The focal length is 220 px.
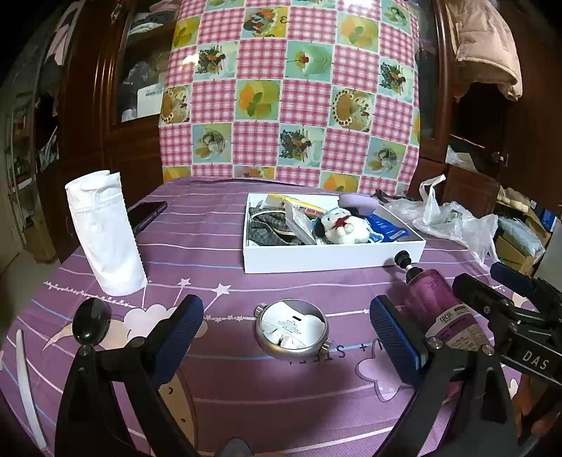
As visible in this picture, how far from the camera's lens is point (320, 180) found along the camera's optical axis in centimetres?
59.3

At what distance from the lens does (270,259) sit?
0.822 feet

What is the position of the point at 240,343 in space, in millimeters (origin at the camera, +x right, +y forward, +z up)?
(-40, 171, -95)

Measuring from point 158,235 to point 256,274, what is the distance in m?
0.20

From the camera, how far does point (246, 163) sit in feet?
1.86

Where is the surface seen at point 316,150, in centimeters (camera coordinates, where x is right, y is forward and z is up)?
(8.2, 54.5, 23.1)

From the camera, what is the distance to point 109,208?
0.519 ft

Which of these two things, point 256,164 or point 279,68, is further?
point 256,164

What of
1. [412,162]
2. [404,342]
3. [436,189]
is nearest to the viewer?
[404,342]

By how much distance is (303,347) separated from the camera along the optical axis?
6.13 inches

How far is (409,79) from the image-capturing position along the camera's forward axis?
1.342 ft

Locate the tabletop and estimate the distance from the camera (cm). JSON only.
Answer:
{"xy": [224, 242], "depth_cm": 31.8}

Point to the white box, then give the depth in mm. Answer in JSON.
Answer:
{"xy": [330, 260], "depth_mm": 264}

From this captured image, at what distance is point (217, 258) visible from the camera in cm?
28.1

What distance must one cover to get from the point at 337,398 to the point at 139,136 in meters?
0.78

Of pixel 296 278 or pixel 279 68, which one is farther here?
pixel 279 68

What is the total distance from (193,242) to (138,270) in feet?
0.38

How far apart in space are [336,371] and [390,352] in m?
0.09

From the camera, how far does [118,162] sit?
0.55 metres
